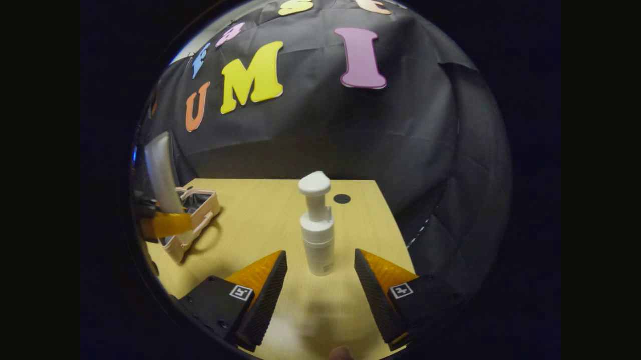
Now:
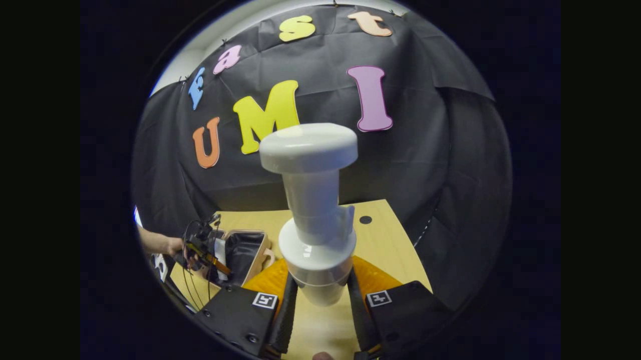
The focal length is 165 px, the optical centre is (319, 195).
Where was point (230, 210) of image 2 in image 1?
[205, 177]
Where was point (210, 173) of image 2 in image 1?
[193, 137]
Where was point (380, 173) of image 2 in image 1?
[368, 143]
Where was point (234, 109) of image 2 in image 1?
[222, 72]
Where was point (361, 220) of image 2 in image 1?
[336, 198]
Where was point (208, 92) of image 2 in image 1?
[207, 61]
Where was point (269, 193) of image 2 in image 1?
[241, 158]
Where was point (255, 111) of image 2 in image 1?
[239, 72]
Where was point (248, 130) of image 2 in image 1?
[229, 90]
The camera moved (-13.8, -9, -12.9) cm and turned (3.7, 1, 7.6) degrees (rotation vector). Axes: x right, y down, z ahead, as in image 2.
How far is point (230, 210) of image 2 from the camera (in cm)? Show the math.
In image 1: (205, 177)
Lens distortion: too large to triangulate
Estimated depth ~ 95.2 cm
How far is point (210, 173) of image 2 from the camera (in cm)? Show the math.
In image 1: (193, 137)
Lens distortion: too large to triangulate
Estimated depth ~ 83.4 cm
